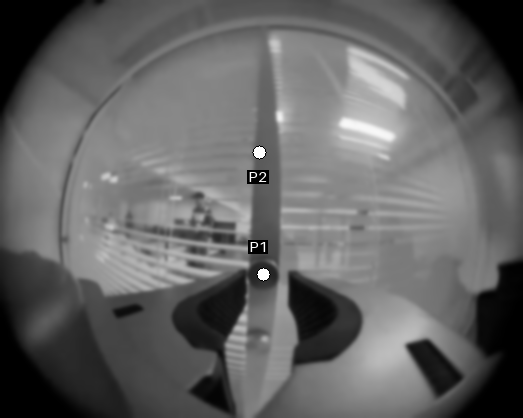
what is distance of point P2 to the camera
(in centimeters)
13.1 centimeters
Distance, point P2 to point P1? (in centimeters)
12.7 centimeters
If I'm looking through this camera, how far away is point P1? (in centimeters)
10.8 centimeters
